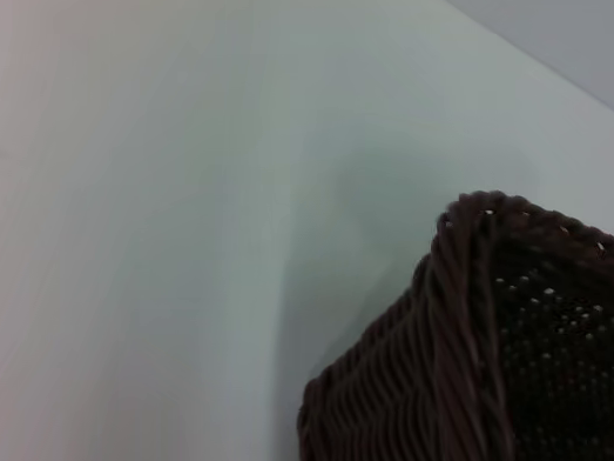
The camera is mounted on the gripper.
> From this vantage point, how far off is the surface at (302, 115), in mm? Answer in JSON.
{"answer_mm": 368}
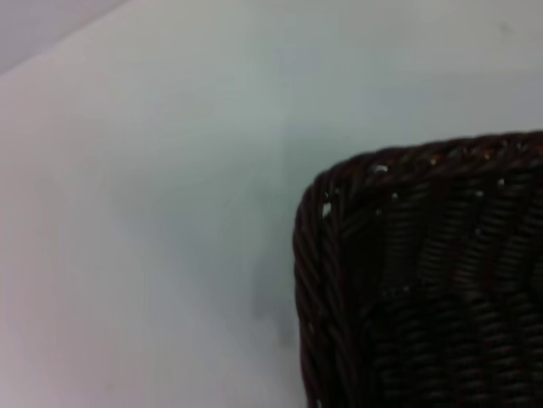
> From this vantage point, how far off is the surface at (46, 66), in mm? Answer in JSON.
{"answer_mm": 431}
